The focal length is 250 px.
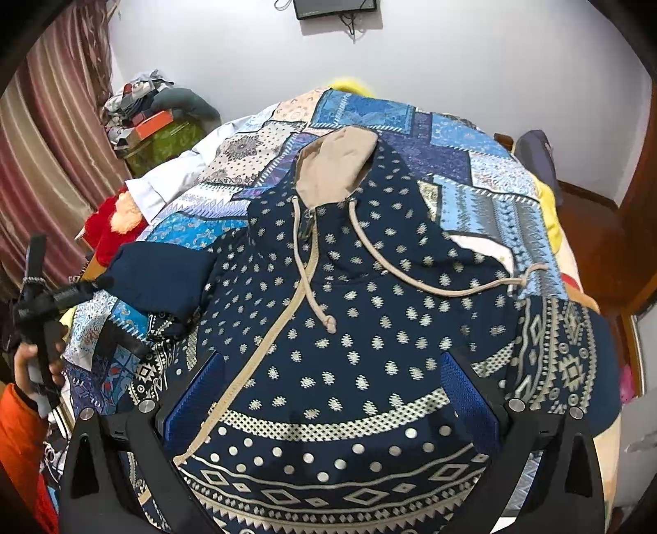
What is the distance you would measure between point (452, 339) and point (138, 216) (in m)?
0.704

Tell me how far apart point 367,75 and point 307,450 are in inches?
59.79

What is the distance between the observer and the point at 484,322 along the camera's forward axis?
201 mm

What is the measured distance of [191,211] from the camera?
17.86 inches

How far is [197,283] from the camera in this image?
32.9 centimetres

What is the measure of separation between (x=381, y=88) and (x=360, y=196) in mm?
1237

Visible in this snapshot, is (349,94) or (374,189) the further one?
(349,94)

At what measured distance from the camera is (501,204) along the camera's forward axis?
0.309 m

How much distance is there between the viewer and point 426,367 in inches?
7.73

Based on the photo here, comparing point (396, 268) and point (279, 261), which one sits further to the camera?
point (279, 261)

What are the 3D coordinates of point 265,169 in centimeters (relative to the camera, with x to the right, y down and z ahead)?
(-14.4, -23.6, 50.6)

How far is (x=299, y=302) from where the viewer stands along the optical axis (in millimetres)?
276

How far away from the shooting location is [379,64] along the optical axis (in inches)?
37.84

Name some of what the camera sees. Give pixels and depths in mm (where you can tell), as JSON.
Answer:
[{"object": "red plush toy", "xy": [111, 226]}, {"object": "navy hoodie", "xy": [361, 312], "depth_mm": 241}, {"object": "tan hood", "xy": [336, 168], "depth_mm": 333}, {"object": "white pillow", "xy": [164, 185], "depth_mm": 546}, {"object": "blue patchwork bedspread", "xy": [464, 164], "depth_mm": 381}]

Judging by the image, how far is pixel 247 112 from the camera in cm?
132.2

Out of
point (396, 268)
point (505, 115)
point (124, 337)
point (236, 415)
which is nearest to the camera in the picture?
point (236, 415)

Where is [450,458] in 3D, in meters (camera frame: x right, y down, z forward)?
(0.090, 0.135, 0.136)

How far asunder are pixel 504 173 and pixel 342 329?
0.399 metres
